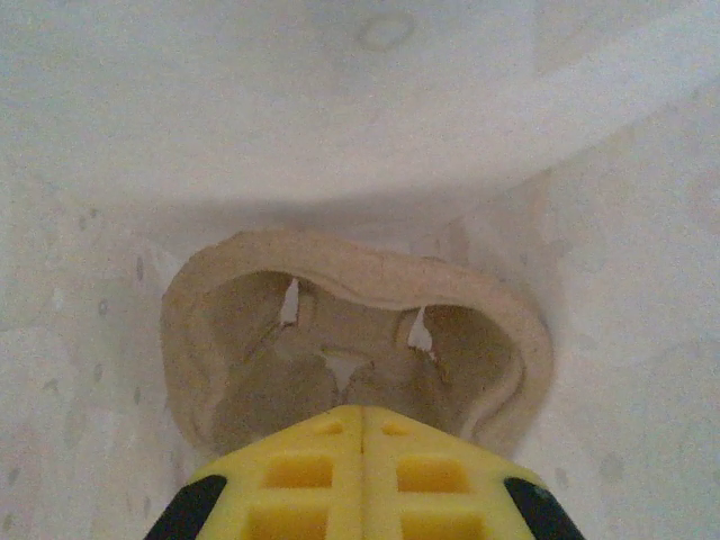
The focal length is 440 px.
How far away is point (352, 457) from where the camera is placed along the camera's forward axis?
69mm

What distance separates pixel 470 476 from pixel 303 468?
0.027m

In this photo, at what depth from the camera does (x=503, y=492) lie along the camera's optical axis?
2.37 inches

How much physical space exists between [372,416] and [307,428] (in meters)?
0.013

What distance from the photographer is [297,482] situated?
7.3 centimetres

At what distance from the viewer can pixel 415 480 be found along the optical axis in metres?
0.072

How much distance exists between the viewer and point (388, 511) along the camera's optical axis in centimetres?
5.6

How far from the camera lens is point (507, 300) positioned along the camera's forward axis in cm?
9.8

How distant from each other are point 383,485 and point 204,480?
0.084 feet

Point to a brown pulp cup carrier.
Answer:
(349,326)

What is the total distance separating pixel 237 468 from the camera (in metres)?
0.066

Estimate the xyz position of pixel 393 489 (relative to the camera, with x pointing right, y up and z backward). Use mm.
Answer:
(5, -31, -61)

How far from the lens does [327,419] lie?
83mm

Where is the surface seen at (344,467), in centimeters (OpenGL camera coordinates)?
(-0.2, -3.0, -6.7)
